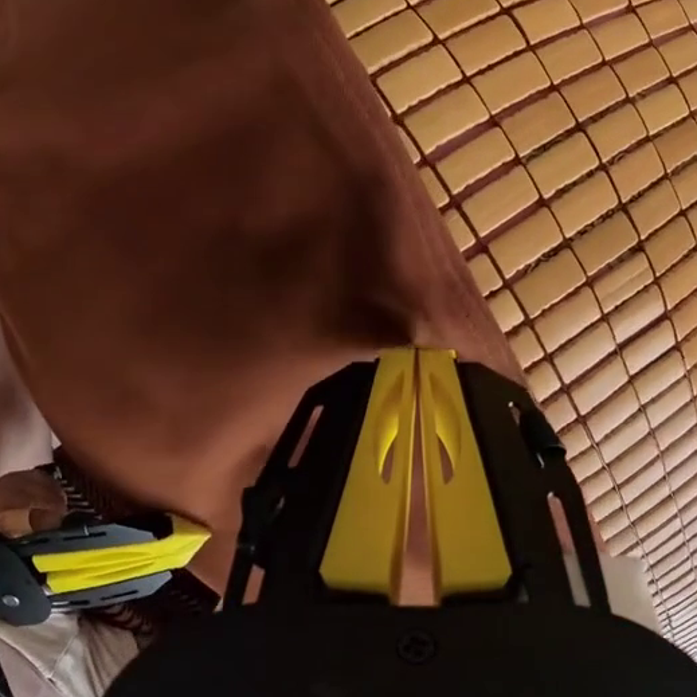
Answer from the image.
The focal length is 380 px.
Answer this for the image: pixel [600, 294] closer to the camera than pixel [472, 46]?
No
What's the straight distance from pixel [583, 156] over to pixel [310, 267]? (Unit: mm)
153 mm
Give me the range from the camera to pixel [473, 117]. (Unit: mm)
159 mm
